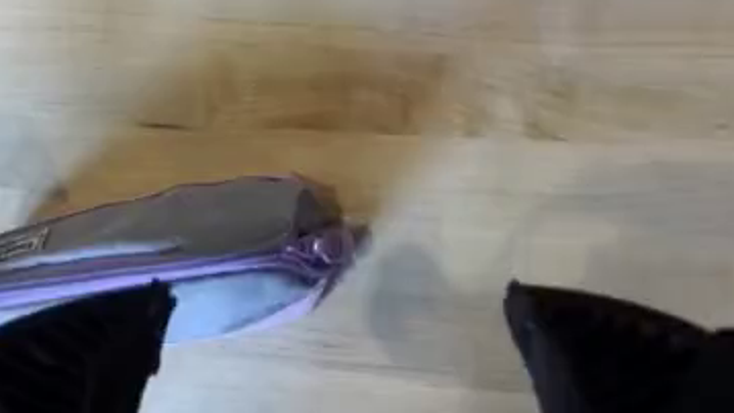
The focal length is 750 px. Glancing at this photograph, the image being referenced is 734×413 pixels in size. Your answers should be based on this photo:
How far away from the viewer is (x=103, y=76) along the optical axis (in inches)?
18.72

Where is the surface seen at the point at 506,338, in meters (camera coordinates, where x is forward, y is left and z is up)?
(0.413, -0.076, -0.073)

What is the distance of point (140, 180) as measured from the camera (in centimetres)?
46.4

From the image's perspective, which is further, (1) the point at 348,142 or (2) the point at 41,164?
(2) the point at 41,164

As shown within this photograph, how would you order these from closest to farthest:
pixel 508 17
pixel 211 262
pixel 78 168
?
1. pixel 211 262
2. pixel 508 17
3. pixel 78 168

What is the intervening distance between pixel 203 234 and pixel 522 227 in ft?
0.569

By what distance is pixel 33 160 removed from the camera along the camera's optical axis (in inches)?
18.88

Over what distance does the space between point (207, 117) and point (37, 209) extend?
130mm

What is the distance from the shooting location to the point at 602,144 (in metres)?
0.412

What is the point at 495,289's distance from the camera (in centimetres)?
41.6

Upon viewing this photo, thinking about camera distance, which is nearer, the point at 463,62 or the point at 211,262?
the point at 211,262

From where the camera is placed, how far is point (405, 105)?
0.435 m

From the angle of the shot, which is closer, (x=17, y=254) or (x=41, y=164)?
(x=17, y=254)

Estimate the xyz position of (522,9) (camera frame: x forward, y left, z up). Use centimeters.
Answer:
(42.7, -8.6, 10.9)

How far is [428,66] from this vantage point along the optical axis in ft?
1.427

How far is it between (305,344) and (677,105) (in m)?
0.242

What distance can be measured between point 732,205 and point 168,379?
1.090ft

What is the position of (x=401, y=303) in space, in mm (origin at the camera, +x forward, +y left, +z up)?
(426, -20, -56)

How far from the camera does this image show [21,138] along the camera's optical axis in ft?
1.584

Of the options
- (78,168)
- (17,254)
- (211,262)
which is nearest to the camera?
(211,262)

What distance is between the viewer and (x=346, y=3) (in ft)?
1.470

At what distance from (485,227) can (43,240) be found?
9.57 inches

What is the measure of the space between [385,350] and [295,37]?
193mm
